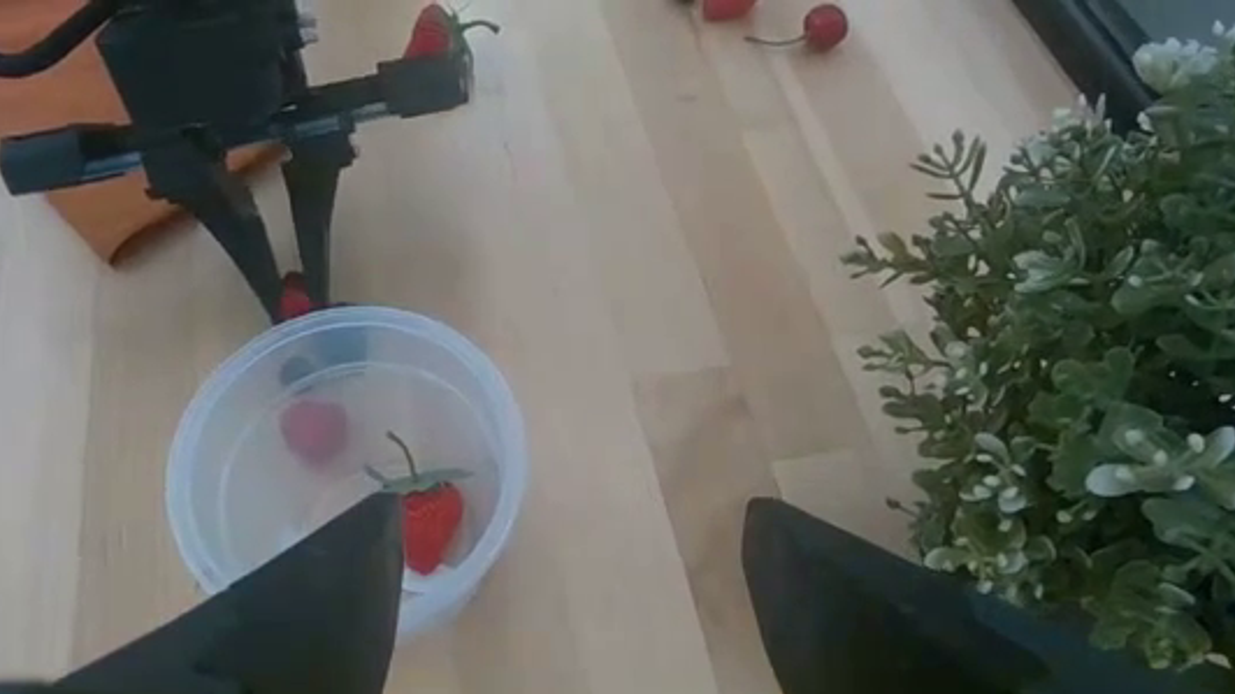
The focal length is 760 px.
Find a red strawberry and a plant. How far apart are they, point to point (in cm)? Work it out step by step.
Red strawberry: at (314, 418), depth ≈ 27.4 cm
Plant: at (1073, 395), depth ≈ 14.9 cm
Gap in the image plane ≈ 18.3 cm
Depth gap = 27.4 - 14.9 = 12.5 cm
Distance = √(gap in the image plane² + depth gap²) = √(18.3² + 12.5²) = 22.2 cm
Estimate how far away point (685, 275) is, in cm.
35.5
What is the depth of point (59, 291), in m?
0.353
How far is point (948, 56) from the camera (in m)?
0.421
